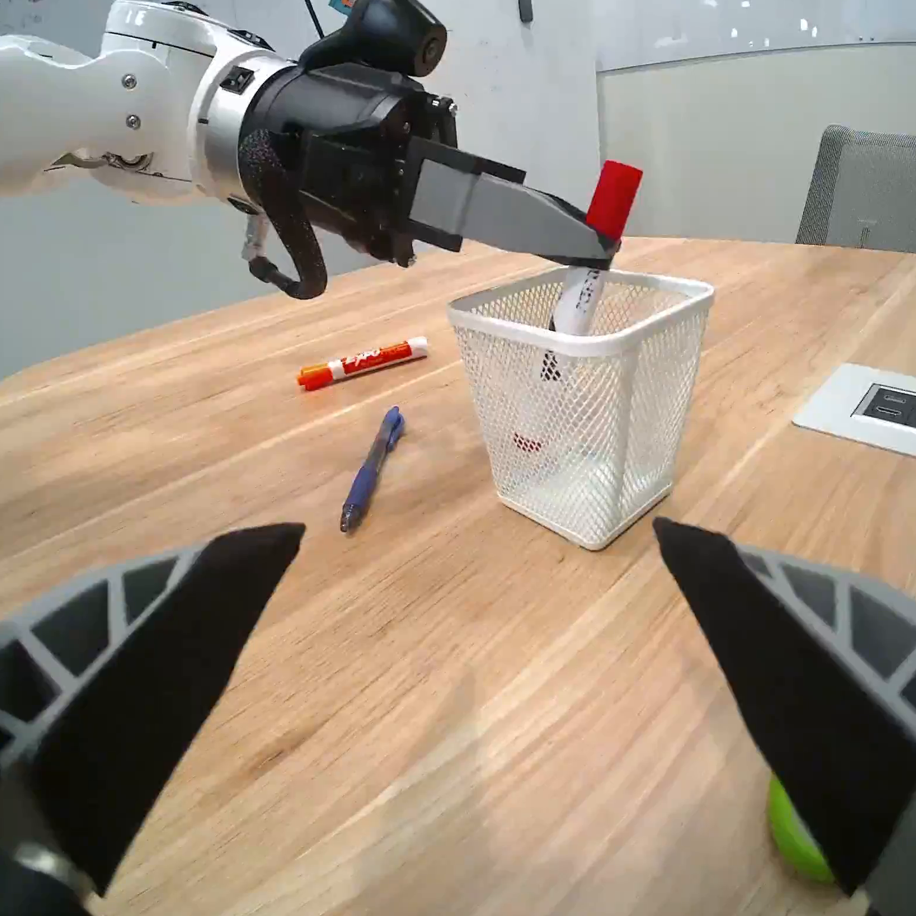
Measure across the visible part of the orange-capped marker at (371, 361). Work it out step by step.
True size ≈ 11.9 cm
Endpoints: (298, 382), (427, 346)
Apparent size = √((427 - 298)² + (382 - 346)²) = 134 px
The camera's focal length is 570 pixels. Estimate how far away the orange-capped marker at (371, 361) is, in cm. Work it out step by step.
Distance from the camera = focal length · true size / apparent size = 570 · 11.9 / 134 = 50.6 cm
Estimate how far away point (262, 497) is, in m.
0.336
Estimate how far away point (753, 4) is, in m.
2.153
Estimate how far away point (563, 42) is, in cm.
246.6
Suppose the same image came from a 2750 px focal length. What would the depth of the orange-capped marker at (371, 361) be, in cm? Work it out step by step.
Distance from the camera = focal length · true size / apparent size = 2750 · 11.9 / 134 = 244.2 cm
